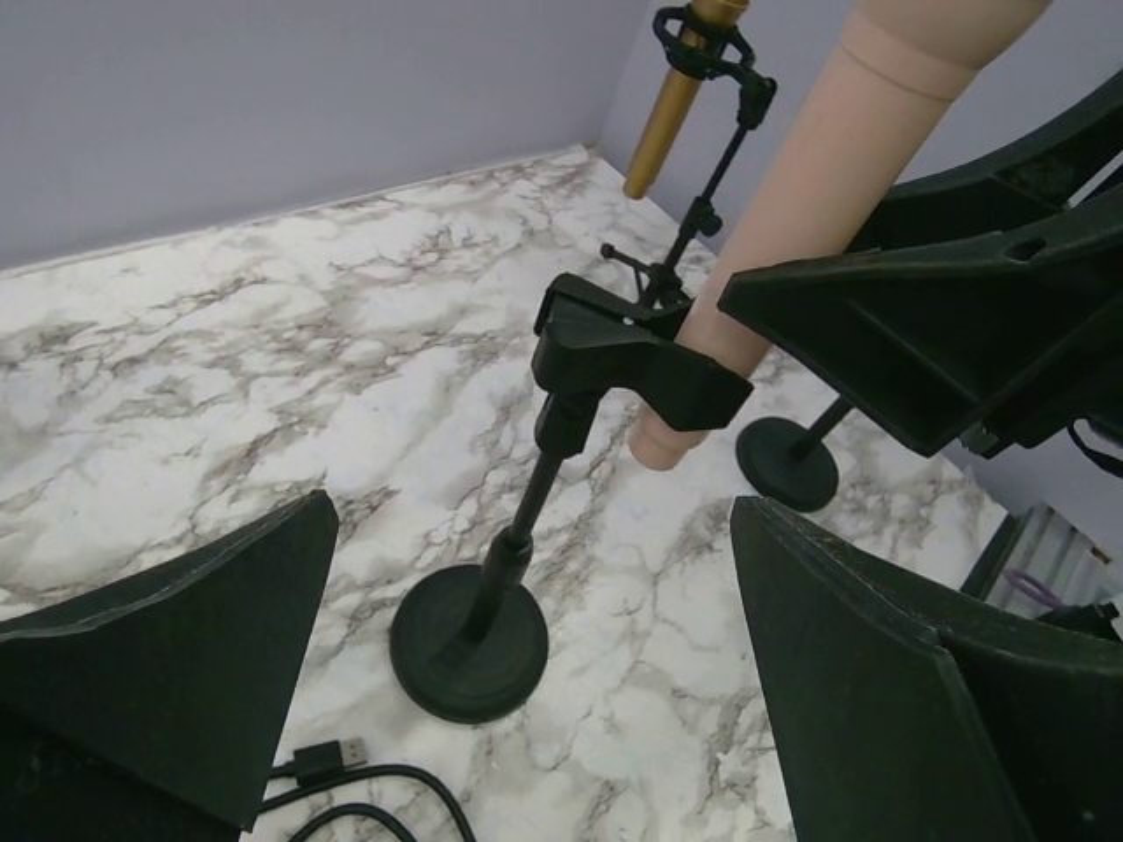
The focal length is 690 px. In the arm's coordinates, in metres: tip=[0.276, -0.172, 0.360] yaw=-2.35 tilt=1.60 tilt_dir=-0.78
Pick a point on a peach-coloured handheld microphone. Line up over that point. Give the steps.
Peach-coloured handheld microphone: at (906, 57)
Going straight down, the gripper lands at: (379, 836)
Offset right in the image ~ 0.069 m
Offset up in the image ~ 0.095 m
Image right, in the arm's axes = (cos(yaw), sin(yaw)) = (cos(-2.35), sin(-2.35)) = (-0.703, -0.711)
Image up, in the arm's axes = (-sin(yaw), cos(yaw)) = (0.711, -0.703)
Move = offset right * image right + offset up * image up = 0.069 * (-0.703, -0.711) + 0.095 * (0.711, -0.703) = (0.019, -0.116) m
Target = tip + move = (0.276, -0.172) + (0.019, -0.116) = (0.295, -0.288) m
Length of the move = sqrt(0.019**2 + (-0.116)**2) = 0.118 m
Lined up before the move (within 0.02 m)? 0.118 >= 0.02, so no
